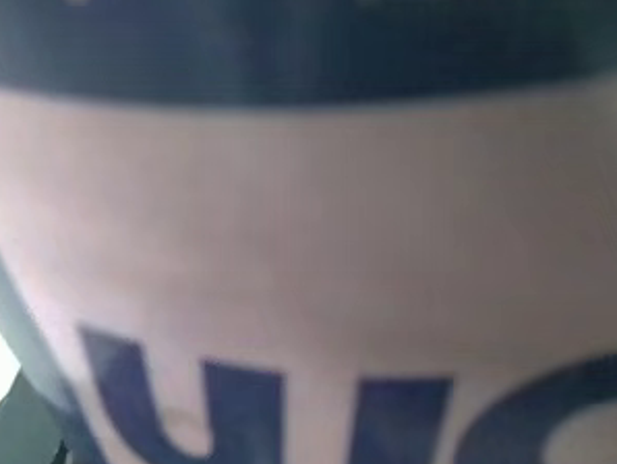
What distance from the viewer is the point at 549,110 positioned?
3.7 cm

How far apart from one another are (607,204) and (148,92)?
23 millimetres

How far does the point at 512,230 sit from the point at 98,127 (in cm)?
2.1

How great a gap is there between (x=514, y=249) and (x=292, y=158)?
0.039 ft

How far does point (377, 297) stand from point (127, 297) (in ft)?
0.048

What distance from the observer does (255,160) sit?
0.131 ft

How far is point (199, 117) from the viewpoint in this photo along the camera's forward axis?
0.039m

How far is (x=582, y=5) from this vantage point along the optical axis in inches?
1.38

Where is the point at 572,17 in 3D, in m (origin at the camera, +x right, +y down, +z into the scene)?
(0.012, -0.009, 0.035)

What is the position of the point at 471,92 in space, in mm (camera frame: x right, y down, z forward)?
(7, -6, 37)

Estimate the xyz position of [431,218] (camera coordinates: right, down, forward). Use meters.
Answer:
(0.006, -0.001, 0.040)

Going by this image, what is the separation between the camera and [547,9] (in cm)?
3.5

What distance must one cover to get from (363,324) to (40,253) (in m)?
0.019

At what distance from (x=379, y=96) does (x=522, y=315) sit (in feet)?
0.047

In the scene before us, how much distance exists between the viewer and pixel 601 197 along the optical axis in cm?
3.9

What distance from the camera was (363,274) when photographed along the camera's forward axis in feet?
0.138

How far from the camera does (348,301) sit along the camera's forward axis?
43 mm

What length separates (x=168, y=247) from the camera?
44mm
